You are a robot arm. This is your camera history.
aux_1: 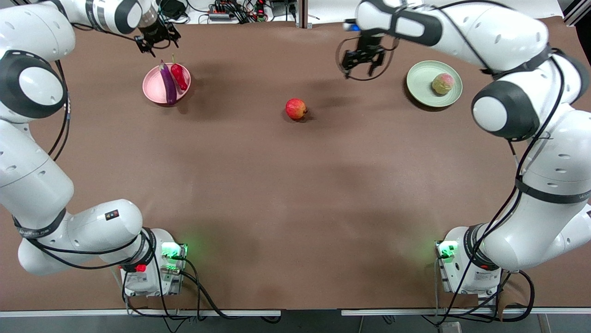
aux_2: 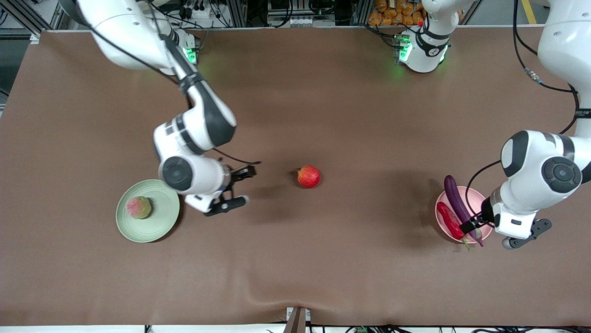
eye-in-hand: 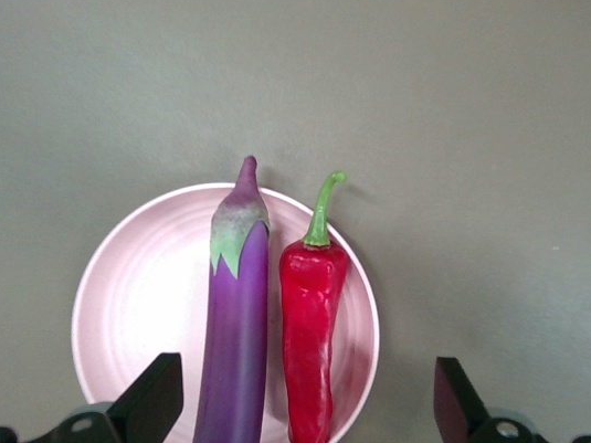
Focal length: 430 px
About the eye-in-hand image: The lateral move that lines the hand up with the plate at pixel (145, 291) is 122 millimetres to the left.
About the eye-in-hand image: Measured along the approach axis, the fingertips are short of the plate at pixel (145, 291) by 131 millimetres.
